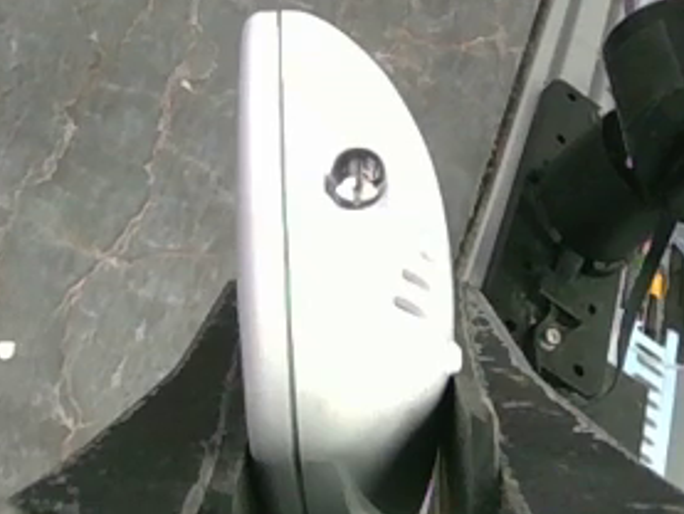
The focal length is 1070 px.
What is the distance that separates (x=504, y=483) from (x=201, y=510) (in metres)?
0.023

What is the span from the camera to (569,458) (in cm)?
8.7

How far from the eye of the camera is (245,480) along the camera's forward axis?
3.32 inches

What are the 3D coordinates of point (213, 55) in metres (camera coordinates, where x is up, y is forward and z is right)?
(0.096, 0.501, -0.060)

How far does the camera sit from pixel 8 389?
37.3 centimetres

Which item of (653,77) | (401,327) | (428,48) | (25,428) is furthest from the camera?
(428,48)

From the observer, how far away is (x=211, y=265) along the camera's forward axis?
0.441m

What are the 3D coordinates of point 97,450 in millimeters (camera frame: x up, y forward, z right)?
(-16, 91, -20)

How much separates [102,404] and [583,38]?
0.416m

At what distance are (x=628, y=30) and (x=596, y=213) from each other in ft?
0.299

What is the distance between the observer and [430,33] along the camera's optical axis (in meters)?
0.594

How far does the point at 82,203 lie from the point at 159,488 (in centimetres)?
35.6

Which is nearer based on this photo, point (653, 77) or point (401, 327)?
point (401, 327)

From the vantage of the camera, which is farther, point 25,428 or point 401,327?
point 25,428

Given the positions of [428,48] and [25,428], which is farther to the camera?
[428,48]

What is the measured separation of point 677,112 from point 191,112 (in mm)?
211

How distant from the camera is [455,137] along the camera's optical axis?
560 millimetres

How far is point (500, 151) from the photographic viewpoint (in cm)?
57.2

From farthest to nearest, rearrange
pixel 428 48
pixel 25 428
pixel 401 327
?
pixel 428 48 > pixel 25 428 > pixel 401 327

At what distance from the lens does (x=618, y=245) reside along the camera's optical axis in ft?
1.715

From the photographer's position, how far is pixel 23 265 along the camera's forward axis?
0.399m

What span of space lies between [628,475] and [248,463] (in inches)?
1.19

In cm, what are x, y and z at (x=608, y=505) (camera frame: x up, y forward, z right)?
(-1.8, 7.7, 1.9)
